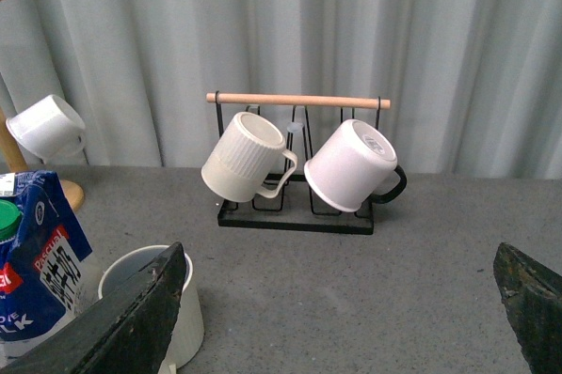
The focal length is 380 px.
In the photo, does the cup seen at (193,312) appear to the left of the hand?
Yes.
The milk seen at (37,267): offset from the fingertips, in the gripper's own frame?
Left 192 mm / down 119 mm / forward 112 mm.
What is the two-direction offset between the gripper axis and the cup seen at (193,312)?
Left 112 mm / down 230 mm.
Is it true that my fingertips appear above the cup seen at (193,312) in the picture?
Yes.
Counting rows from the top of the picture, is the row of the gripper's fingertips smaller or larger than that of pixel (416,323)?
Smaller.
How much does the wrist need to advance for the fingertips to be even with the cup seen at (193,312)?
164 mm.
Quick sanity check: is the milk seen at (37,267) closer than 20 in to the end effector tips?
Yes.
